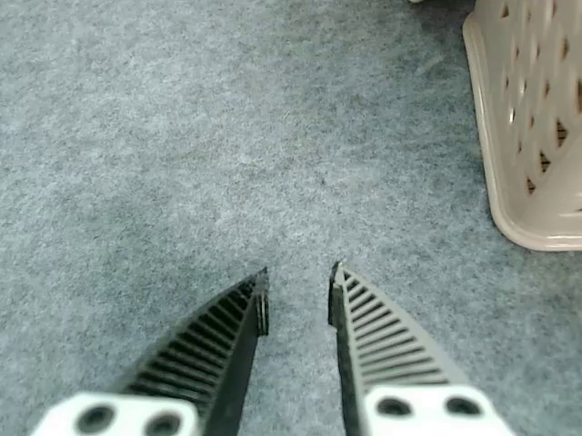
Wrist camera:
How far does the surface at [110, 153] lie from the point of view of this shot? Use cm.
The surface at [110, 153] sits about 23.1 cm away.
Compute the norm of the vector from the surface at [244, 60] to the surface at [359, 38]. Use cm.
That's roughly 6.8 cm.
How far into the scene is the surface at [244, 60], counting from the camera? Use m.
I'd estimate 0.243 m.
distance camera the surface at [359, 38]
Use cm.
Roughly 23.2 cm from the viewpoint.
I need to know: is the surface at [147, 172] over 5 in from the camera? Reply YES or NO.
YES
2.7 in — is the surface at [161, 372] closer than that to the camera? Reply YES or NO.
NO
